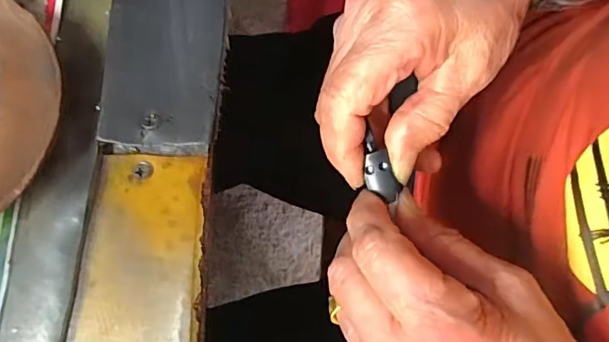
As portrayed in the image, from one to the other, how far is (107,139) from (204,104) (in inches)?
1.71

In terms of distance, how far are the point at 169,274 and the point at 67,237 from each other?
4.4cm

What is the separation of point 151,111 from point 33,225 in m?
0.068

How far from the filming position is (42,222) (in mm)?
185

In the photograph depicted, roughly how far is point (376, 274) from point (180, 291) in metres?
0.077

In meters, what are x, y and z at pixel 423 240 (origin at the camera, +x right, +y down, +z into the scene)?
(0.047, 0.028, 0.201)

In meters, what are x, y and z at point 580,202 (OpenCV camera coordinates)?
(0.117, 0.014, 0.224)

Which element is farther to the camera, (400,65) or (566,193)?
(566,193)

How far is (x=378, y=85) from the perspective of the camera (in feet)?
0.617

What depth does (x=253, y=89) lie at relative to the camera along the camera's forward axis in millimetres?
450

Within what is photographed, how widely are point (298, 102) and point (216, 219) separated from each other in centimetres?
43.6

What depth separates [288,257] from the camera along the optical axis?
0.839 metres

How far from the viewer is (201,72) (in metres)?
0.205

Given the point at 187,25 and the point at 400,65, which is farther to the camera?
the point at 187,25

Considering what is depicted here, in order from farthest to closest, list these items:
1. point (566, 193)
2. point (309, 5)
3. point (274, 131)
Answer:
point (309, 5), point (274, 131), point (566, 193)

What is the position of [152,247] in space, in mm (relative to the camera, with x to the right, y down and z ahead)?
(-64, 32, 193)

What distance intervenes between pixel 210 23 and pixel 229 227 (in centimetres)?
65.7

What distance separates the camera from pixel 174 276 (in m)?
0.191

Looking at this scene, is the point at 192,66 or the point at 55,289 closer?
the point at 55,289

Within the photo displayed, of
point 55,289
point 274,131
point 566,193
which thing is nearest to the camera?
point 55,289

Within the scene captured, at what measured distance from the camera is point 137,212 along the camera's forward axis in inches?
7.67

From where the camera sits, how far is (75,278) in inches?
7.18

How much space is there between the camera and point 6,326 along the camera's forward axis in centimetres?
17.5
